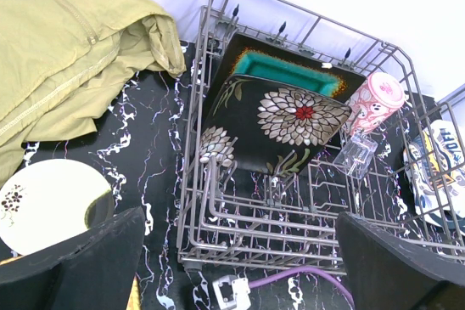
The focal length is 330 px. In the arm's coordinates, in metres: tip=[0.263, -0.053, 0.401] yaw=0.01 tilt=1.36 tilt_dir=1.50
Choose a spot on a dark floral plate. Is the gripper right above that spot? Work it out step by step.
Dark floral plate: at (266, 125)
Where the gripper would land: (146, 306)
Gap right in the image ≈ 0.128 m
Gap up in the image ≈ 0.253 m
Image right, in the arm's axes = (cos(yaw), sin(yaw)) = (cos(0.01), sin(0.01)) = (1.000, 0.010)
Image up, in the arm's axes = (-sin(yaw), cos(yaw)) = (-0.010, 1.000)
Move = gap right * image right + gap up * image up = 0.128 * (1.000, 0.010) + 0.253 * (-0.010, 1.000) = (0.125, 0.254) m
Goal = tip + move = (0.263, -0.053) + (0.125, 0.254) = (0.388, 0.201) m
Length of the move = sqrt(0.125^2 + 0.254^2) = 0.283 m
Lined up (within 0.02 m)? 0.283 >= 0.02, so no
